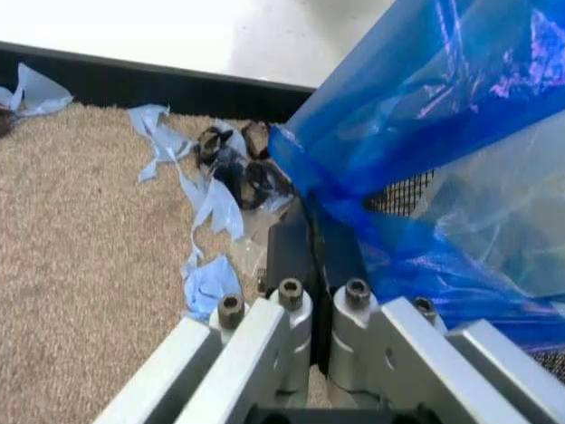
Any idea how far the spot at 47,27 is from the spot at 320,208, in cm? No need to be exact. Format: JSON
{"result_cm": 37}
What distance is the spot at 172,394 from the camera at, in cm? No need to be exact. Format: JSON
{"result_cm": 6}
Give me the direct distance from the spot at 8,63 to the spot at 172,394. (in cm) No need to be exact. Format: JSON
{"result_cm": 41}
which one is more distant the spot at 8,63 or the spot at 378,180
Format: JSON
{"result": "spot at 8,63"}
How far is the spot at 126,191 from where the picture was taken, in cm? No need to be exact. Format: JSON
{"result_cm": 32}
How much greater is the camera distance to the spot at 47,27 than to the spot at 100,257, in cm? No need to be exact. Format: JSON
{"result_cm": 4}
